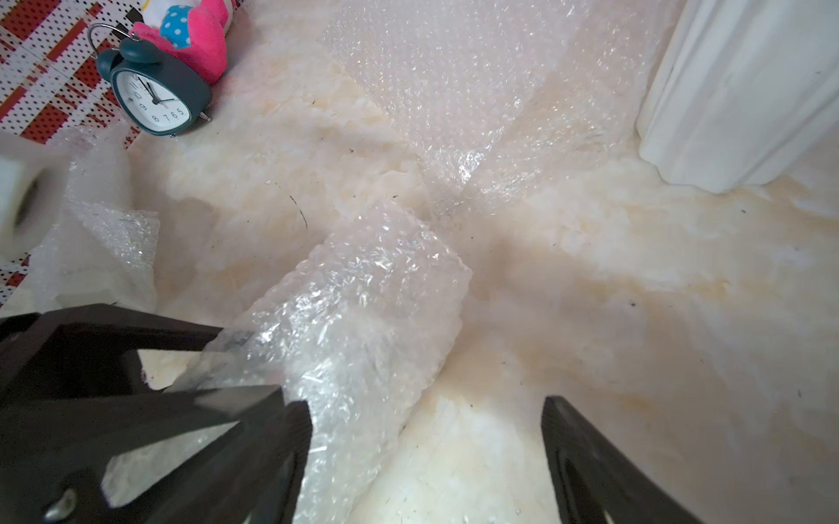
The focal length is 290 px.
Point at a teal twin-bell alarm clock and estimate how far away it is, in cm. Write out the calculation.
Position in the image: (161, 91)
Edge pixels: (119, 103), (168, 54)
Apparent span = sqrt((168 - 119)^2 + (103 - 54)^2) = 69 px
Actual span: about 8.5 cm
Distance = focal length * actual span / apparent span = 290 * 8.5 / 69 = 35.7 cm
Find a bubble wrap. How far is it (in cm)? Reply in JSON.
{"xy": [348, 335], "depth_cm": 13.8}
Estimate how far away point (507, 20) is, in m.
0.21
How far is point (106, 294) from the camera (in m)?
0.27
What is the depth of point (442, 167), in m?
0.23
